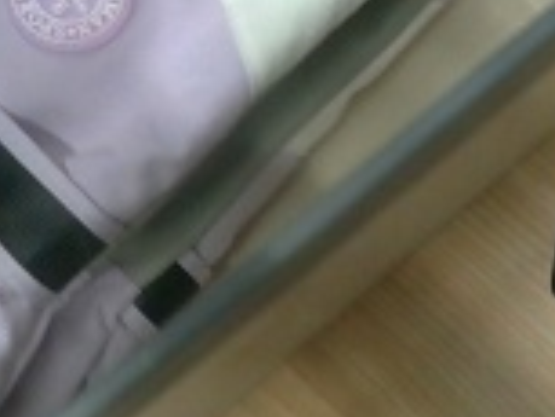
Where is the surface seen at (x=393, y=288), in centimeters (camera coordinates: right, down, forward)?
(3.1, 2.1, 22.2)

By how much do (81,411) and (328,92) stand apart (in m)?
0.135

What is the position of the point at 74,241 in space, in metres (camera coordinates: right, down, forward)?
(-0.044, 0.007, 0.170)

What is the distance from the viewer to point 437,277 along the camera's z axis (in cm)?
22.1

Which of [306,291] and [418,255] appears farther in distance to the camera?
[418,255]

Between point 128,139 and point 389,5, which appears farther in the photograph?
point 389,5

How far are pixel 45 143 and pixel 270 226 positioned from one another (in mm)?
77

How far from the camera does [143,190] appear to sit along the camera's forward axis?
17.5 cm

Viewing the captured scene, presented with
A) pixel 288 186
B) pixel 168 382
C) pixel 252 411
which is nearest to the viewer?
pixel 168 382

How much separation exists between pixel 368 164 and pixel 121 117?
0.066 m

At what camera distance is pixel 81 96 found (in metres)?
0.180

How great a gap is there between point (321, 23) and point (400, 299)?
8.0cm

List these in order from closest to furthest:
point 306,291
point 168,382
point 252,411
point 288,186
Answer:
point 168,382
point 306,291
point 252,411
point 288,186

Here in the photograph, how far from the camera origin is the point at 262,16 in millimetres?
180

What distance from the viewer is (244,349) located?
0.176m

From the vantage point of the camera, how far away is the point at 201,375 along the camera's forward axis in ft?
0.544

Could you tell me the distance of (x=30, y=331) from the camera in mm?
171

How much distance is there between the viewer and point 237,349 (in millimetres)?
171

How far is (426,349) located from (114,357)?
8.1cm

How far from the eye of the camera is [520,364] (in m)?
0.210

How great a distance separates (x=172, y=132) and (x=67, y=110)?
2.6 centimetres

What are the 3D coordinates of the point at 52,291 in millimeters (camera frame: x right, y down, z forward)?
(-50, 18, 172)

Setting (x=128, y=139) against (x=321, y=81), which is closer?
(x=128, y=139)
